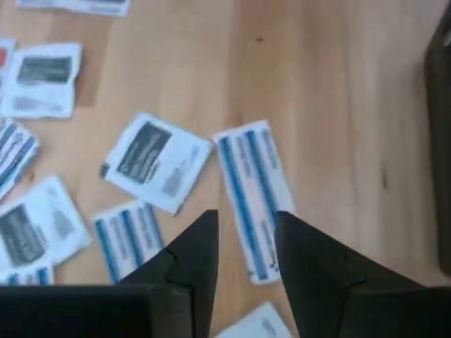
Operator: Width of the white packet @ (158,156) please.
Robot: About 5.6 cm across.
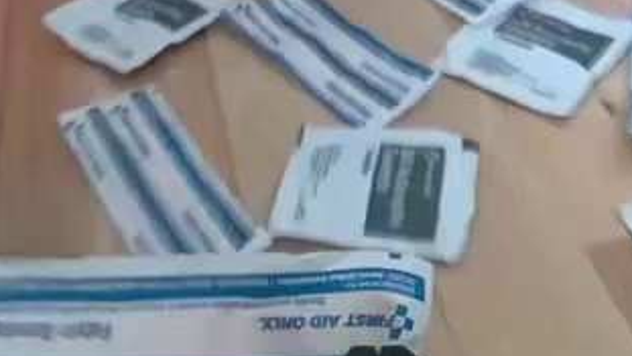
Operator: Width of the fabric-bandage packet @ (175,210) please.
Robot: About 3.5 cm across.
